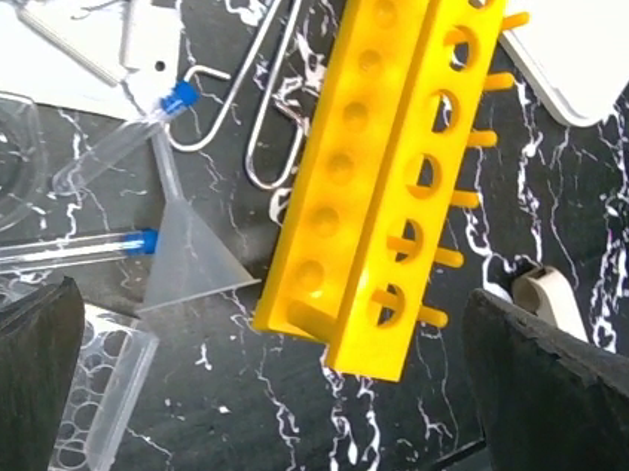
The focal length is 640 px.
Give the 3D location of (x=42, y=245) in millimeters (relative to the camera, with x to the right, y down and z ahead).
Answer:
(-135, 5, 310)

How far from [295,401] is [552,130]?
0.266 meters

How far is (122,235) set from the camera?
32.6 cm

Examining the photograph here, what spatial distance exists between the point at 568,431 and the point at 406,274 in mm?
211

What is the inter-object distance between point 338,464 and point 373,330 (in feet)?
0.506

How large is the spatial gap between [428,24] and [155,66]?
13.7cm

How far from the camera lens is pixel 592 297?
0.514 metres

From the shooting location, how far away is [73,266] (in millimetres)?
320

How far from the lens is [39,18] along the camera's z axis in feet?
0.950

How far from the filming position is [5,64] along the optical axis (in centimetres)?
29.1

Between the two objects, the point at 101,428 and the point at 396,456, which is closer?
the point at 101,428

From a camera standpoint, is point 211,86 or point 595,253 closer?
point 211,86

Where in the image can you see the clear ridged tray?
(106,387)

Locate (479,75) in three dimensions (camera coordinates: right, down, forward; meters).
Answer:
(0.079, -0.078, 0.314)

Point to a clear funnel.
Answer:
(195, 250)

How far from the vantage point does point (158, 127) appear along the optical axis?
1.040 feet

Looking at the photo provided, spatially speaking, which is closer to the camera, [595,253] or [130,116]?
[130,116]

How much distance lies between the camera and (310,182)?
35.3cm

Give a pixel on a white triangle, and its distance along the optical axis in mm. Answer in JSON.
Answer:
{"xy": [91, 2], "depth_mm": 305}

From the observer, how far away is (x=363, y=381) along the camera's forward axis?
419 millimetres
